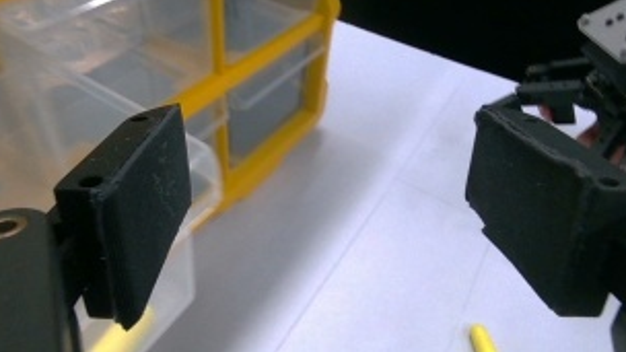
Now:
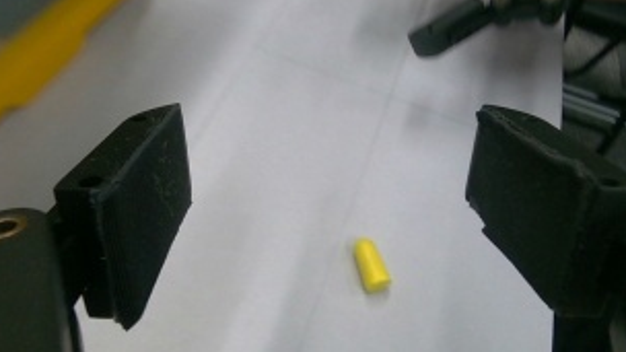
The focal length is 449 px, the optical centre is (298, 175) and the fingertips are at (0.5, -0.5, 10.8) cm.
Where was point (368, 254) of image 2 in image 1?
[481, 335]
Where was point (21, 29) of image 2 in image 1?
[251, 152]
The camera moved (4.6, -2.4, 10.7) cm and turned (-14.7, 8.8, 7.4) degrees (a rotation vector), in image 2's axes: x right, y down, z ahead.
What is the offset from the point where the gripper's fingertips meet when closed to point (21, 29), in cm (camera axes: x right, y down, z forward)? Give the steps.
Same point in image 1: (251, 152)
Lens distortion: small
With the camera's turn undone = (251, 152) rotated by (14.7, -8.8, -7.4) degrees = (165, 41)
Disparity in x = 165 - 21 = 144 px
Pixels from centre = 165 - 298 = -133 px
Depth = (focal length * move right - pixels from centre * move ahead) / disparity = (449 * 4.6 - (-133) * 10.7) / 144 = (2065.4 - (-1423.1)) / 144 = 3488.5 / 144 = 24.2 cm
Right of the camera ~ -15.1 cm
Down from the camera ~ -8.0 cm
Offset = (right, down, depth) - fingertips = (-15.1, -8.0, 24.2) - (0.5, -0.5, 10.8) = (-15.6, -7.5, 13.4) cm
Would the fingertips close on that exact spot? no
